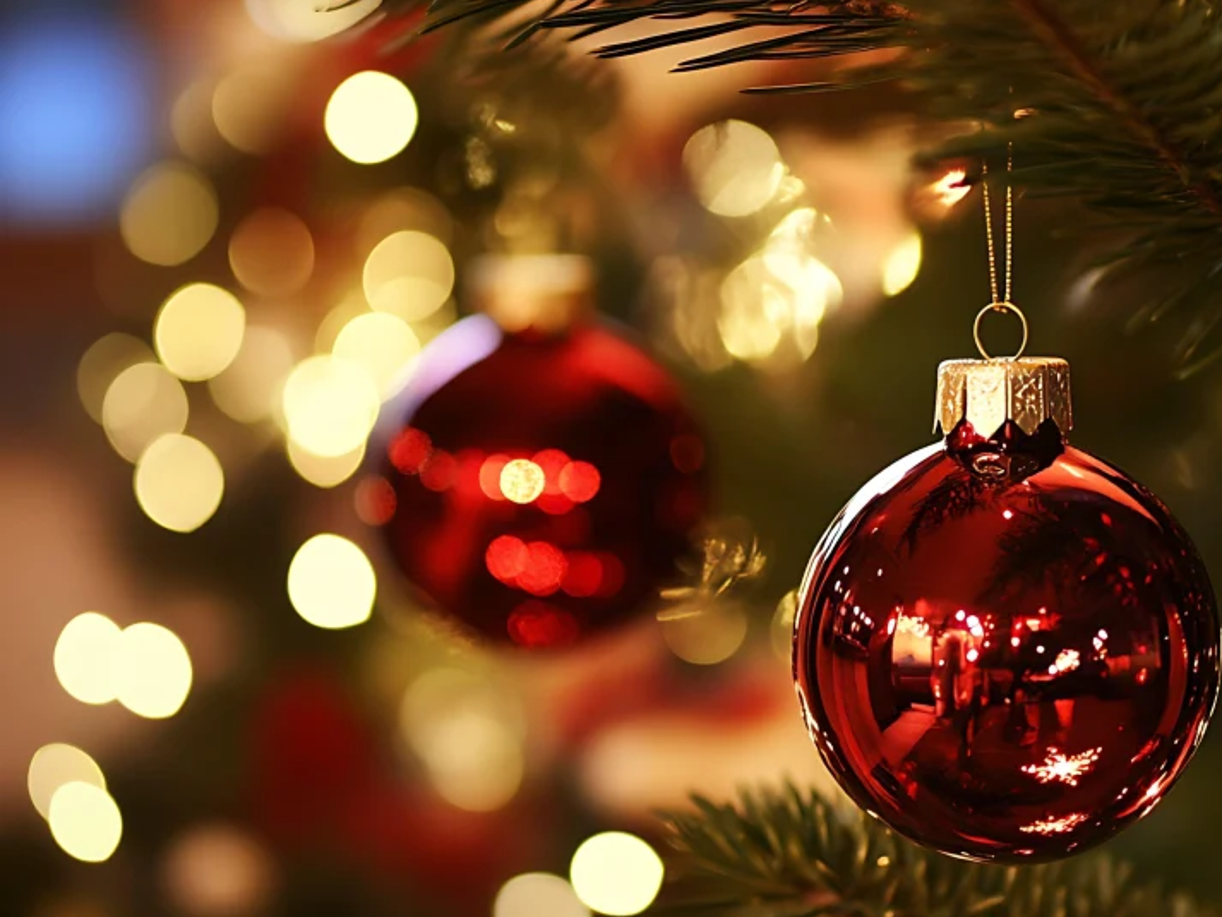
The gold hanging cord appears at a camera distance of 14 inches.
The actual distance between point (455, 383) and the ornament gold cap at (1003, 395) is close to 7 inches.
The z-distance from the camera to point (455, 383) is 20 inches.
The distance between the camera and the red christmas ornament at (1005, 633) comes out to 13 inches.
From the lens, the ornament gold cap at (1003, 395) is about 14 inches away.
